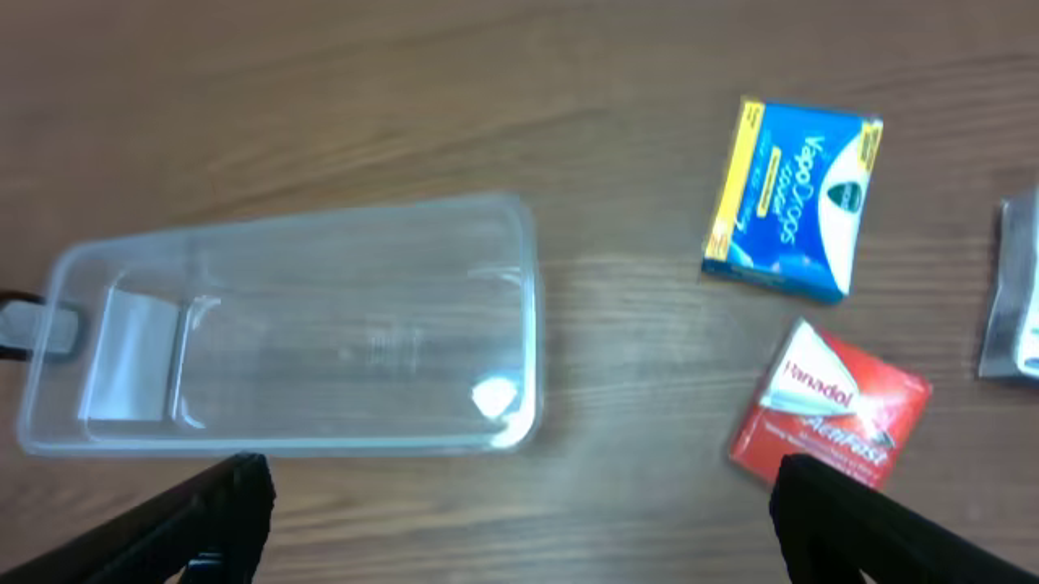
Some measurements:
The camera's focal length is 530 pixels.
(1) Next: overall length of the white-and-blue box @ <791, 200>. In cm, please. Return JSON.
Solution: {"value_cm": 11.4}
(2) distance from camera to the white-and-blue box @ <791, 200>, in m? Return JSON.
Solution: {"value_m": 0.311}
